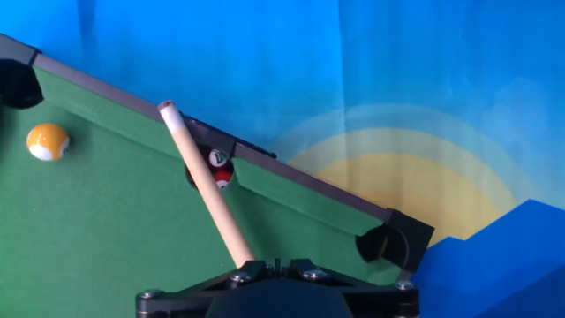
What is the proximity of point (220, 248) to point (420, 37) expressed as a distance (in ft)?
0.847

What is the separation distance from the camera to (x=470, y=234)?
38.6 cm

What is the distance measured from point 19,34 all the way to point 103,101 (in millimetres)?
127

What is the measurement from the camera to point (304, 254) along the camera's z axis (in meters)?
0.311

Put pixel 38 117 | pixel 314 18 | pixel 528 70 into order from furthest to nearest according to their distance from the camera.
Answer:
pixel 528 70, pixel 314 18, pixel 38 117

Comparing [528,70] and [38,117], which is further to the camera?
[528,70]

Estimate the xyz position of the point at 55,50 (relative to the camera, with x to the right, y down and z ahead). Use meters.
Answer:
(-0.192, -0.087, 0.334)

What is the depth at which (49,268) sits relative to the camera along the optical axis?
293 millimetres

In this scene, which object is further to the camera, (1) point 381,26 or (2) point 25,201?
(1) point 381,26

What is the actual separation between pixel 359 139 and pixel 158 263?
0.662 ft

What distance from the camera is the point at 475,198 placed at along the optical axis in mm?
384

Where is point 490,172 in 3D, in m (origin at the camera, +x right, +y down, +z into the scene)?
(0.196, 0.017, 0.384)

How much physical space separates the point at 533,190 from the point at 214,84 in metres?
0.321

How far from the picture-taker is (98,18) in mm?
337

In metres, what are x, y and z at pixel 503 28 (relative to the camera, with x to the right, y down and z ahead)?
(0.205, -0.119, 0.376)

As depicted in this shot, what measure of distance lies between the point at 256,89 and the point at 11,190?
202 mm

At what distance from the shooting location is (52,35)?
13.12 inches

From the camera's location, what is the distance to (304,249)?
312mm

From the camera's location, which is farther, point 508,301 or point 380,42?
point 508,301

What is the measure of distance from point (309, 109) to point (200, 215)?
13.6 centimetres

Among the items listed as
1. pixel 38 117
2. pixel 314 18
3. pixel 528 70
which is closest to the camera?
pixel 38 117

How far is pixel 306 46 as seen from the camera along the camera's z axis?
0.358m

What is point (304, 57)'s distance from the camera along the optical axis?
0.358m
